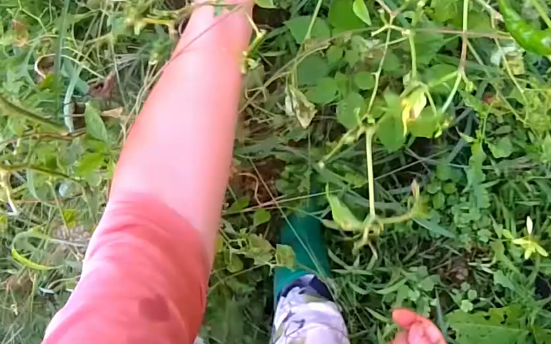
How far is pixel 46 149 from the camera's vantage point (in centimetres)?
29.6

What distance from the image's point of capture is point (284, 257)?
1.879 ft

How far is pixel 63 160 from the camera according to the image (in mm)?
306

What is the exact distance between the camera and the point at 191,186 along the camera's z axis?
29.3 cm

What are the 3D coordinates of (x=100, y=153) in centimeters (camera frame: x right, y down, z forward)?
(-13.1, -1.5, 28.2)

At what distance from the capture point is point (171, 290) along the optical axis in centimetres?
21.7

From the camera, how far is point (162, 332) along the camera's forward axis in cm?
19.1

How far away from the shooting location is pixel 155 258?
0.224 meters

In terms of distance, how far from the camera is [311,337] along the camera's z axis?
0.583 m

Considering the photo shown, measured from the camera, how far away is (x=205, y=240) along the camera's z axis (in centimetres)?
28.8
